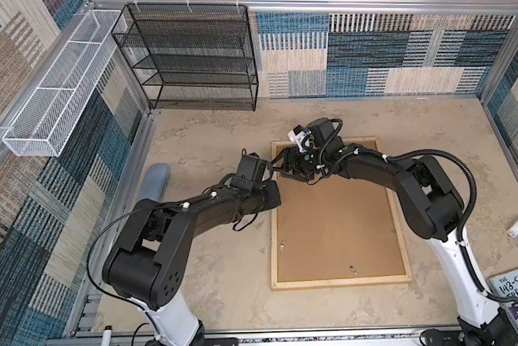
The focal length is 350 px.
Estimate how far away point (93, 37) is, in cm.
91.4
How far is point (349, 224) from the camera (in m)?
0.935
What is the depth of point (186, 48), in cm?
110.4
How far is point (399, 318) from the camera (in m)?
0.800
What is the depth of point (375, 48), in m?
1.124
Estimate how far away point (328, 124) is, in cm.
85.8
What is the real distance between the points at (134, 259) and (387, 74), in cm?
97.5
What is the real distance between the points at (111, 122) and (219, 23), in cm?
43.9
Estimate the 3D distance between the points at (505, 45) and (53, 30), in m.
1.235
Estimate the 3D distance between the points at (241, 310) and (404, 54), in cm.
88.2
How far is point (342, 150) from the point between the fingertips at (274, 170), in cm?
24.8
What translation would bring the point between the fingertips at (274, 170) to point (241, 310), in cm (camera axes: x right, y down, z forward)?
-6.2, 30.4, -18.3
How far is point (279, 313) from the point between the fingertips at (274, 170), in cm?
36.2
